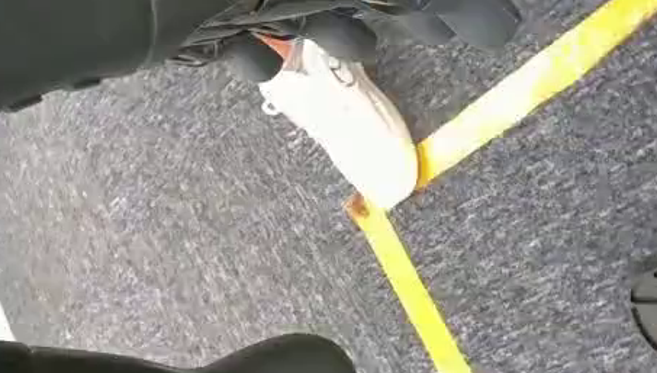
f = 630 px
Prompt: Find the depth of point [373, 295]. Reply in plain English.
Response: The depth is 770 mm.

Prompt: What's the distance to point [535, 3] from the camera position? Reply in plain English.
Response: The depth is 595 mm.

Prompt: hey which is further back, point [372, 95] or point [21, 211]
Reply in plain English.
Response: Point [21, 211], by depth.

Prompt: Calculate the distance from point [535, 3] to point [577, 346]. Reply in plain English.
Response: They're about 334 mm apart.

